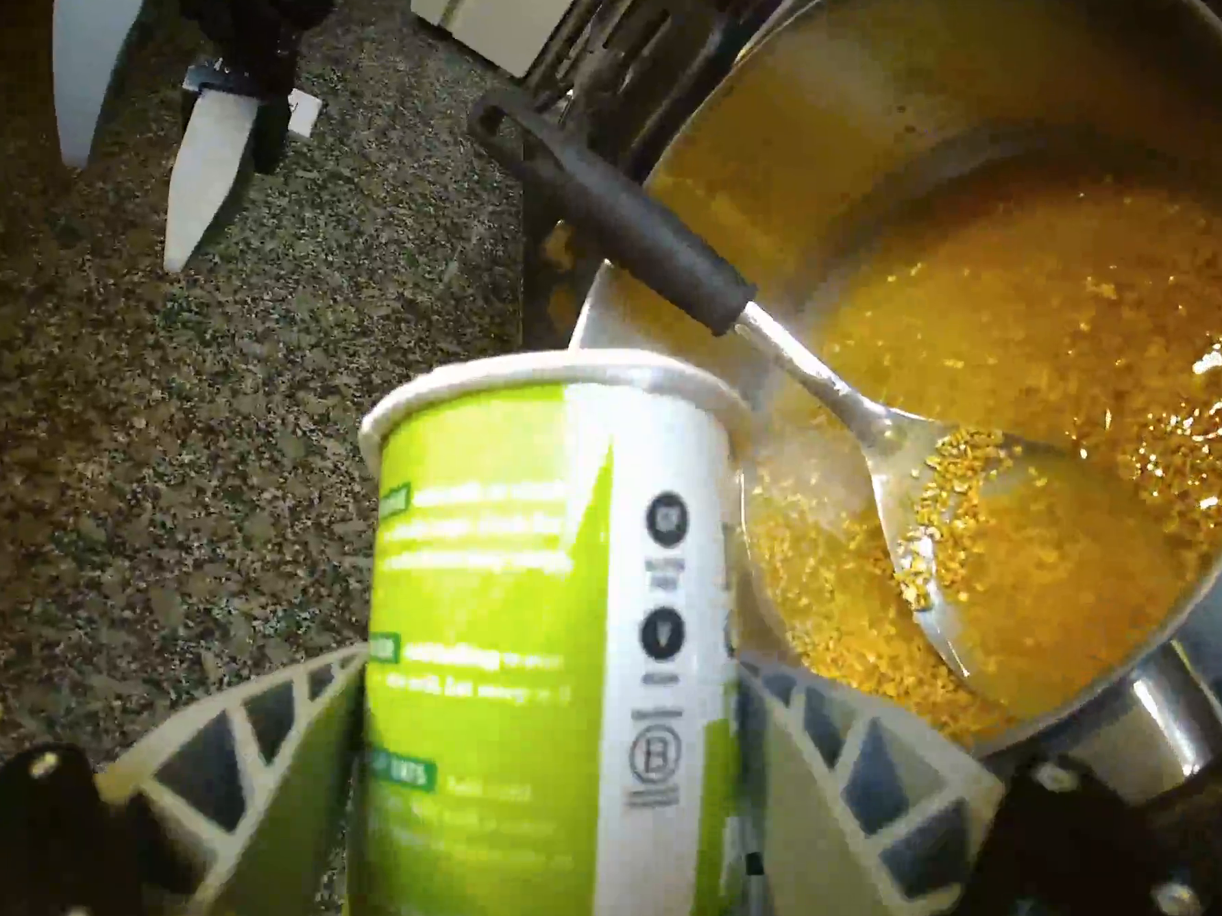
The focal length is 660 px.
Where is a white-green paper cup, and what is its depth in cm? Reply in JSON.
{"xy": [544, 838], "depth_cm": 8.2}
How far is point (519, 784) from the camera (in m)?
0.083
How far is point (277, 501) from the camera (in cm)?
45.1
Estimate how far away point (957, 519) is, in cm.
18.5
